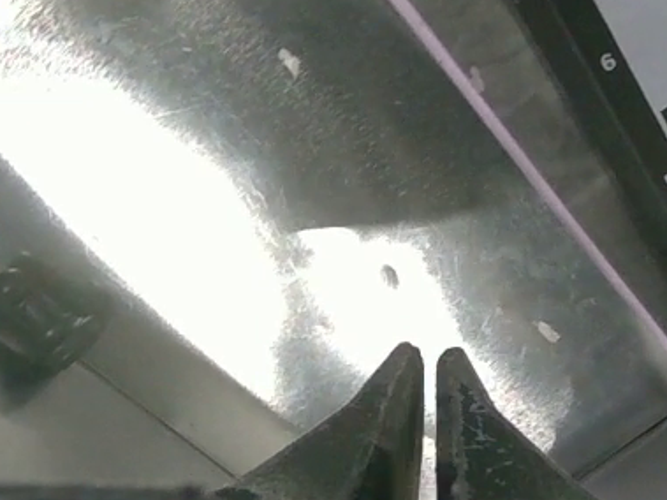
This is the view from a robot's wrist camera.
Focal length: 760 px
In camera coordinates, the surface at (528, 113) has a depth of 17 centimeters.
The 3D distance between the surface at (407, 321) and the surface at (233, 212) comes to 5 centimeters.
Looking through the camera, the surface at (233, 212) is about 18 centimeters away.
The surface at (407, 183) has a depth from the camera of 18 centimeters.
The distance of the surface at (528, 113) from the surface at (407, 183) is about 3 centimeters.
The distance from the surface at (430, 368) to the surface at (592, 425) is 5 centimeters.
Measured from the camera, the surface at (601, 428) is 21 centimeters away.
